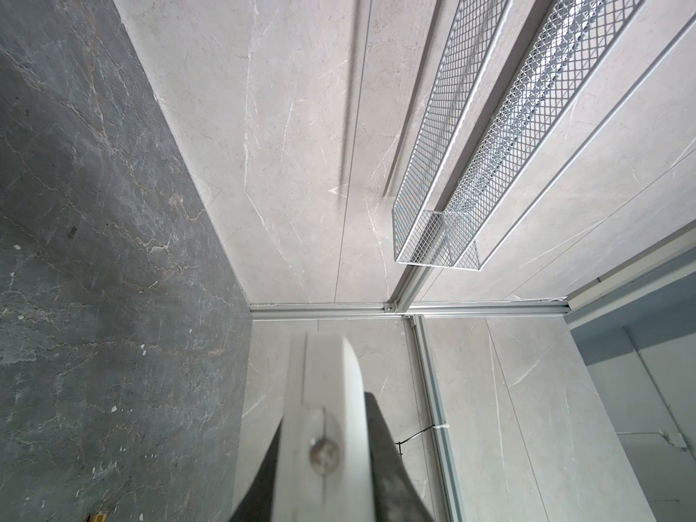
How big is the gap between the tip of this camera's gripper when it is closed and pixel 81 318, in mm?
214

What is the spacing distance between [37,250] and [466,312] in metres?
0.935

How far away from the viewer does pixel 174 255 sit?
0.337 m

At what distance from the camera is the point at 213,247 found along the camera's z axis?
470 millimetres

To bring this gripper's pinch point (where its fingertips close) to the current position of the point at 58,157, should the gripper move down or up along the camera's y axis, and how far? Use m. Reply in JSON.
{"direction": "up", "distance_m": 0.110}

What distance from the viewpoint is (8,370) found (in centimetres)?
15.2

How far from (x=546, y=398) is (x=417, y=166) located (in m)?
0.781

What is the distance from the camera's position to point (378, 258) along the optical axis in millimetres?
661

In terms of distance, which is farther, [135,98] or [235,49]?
[235,49]

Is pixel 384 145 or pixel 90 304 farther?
pixel 384 145

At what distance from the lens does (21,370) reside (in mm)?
159

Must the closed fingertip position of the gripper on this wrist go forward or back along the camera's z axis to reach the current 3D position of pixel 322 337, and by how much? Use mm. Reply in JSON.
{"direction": "back", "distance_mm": 24}

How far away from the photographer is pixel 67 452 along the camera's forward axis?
193 millimetres

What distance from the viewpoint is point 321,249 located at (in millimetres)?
616

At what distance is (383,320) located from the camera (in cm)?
88.5

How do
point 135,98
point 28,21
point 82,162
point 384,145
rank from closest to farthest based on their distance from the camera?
1. point 28,21
2. point 82,162
3. point 135,98
4. point 384,145

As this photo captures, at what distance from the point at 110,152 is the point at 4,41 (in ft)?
0.288

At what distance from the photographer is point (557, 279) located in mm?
814

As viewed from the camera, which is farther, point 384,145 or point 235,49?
point 384,145

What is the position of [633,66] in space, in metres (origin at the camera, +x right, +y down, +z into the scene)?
(0.328, -0.209, 0.343)

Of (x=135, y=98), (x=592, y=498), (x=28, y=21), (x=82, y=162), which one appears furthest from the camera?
(x=592, y=498)

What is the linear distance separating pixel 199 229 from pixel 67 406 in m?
0.256

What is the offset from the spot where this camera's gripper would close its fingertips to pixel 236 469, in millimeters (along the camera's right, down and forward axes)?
(-246, 389, 564)

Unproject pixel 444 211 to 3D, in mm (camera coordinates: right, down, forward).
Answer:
(156, -77, 480)

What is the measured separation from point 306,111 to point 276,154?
0.077 metres

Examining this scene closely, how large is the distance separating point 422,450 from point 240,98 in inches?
31.14

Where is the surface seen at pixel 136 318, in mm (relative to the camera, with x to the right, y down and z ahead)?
(-200, 50, 267)
